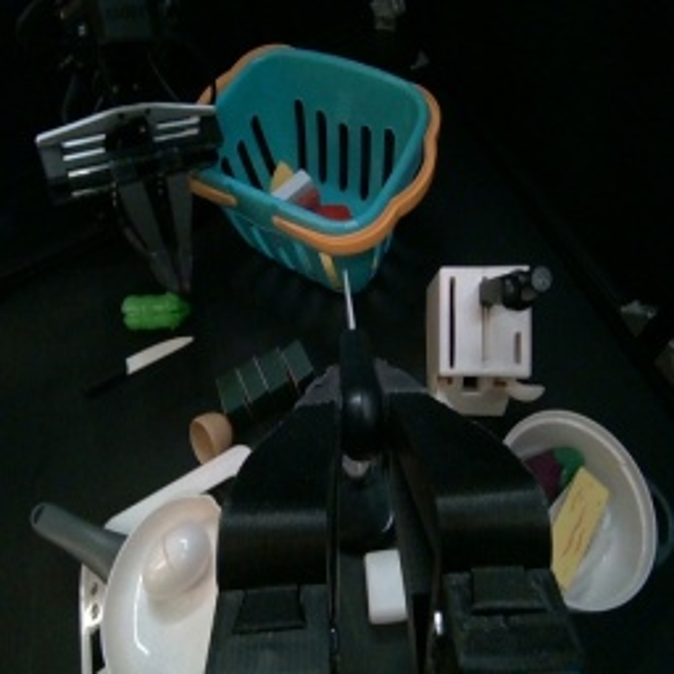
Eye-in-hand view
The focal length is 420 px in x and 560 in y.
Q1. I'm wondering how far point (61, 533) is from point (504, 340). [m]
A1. 0.399 m

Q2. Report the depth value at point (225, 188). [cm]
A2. 39.2 cm

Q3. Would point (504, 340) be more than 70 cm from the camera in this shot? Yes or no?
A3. No

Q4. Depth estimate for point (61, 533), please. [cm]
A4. 35.4 cm

